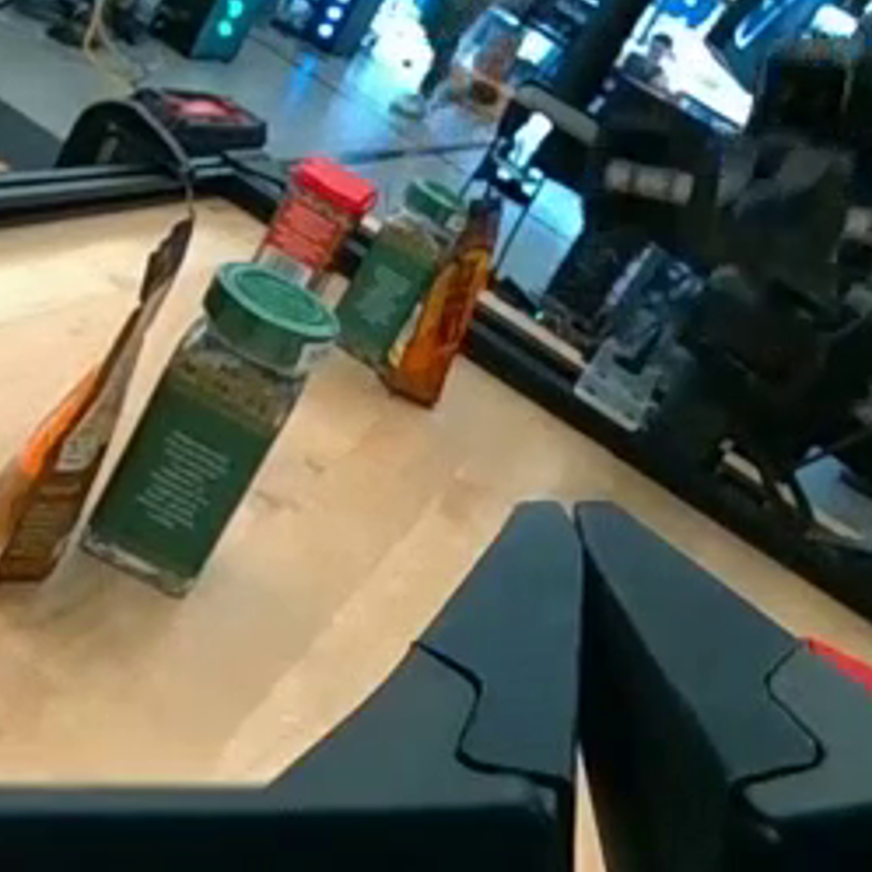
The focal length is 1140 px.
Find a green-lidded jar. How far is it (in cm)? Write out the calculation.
Location: (239, 365)
Edges: (131, 571), (288, 282)
Apparent size = √((288 - 131)² + (571 - 282)²) = 329 px
Actual size ≈ 11.0 cm
Depth = focal length · actual size / apparent size = 1140 · 11.0 / 329 = 38.1 cm
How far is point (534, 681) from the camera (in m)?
0.07
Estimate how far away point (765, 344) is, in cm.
72.1
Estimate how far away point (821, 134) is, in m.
0.56
